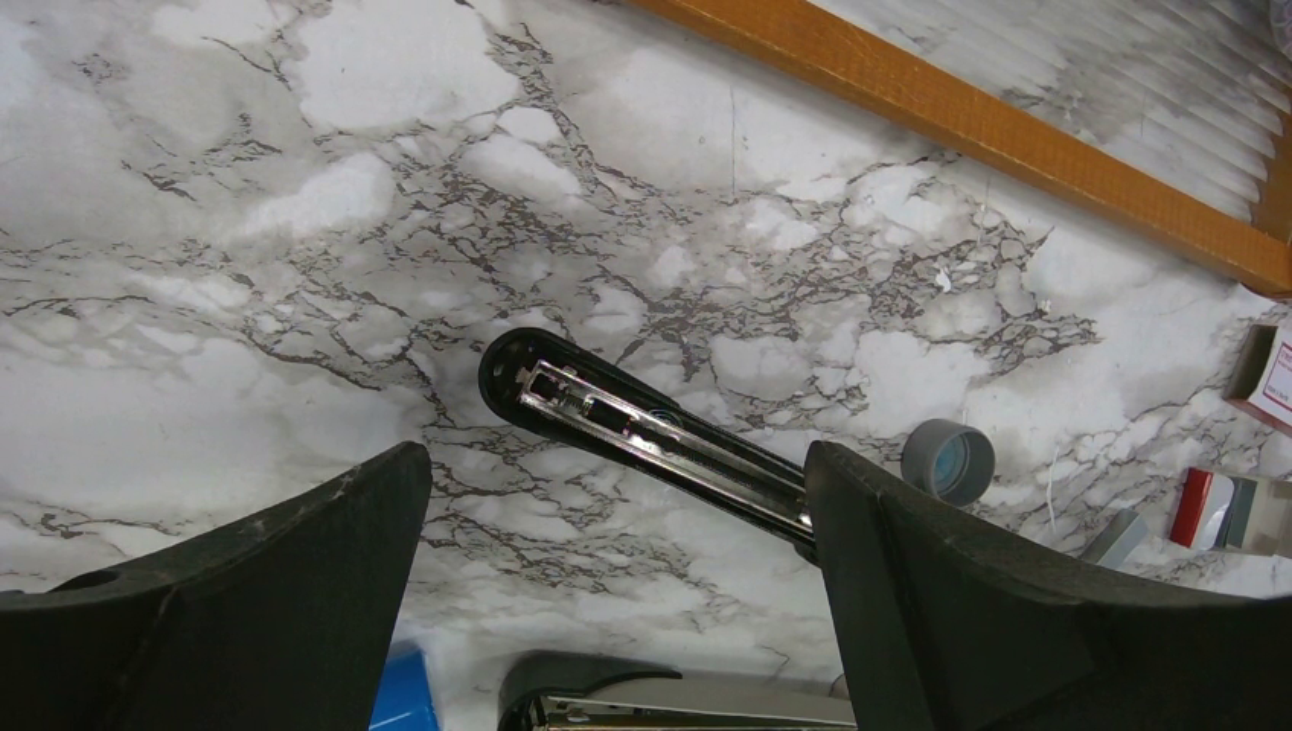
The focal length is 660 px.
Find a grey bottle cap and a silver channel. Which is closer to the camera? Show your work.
Grey bottle cap: at (948, 456), depth ~ 25.3 cm
Silver channel: at (567, 410), depth ~ 19.2 cm
Depths: 19.2 < 25.3
Closer to the camera: silver channel
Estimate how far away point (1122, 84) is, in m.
0.268
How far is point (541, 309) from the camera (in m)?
0.206
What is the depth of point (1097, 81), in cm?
26.4
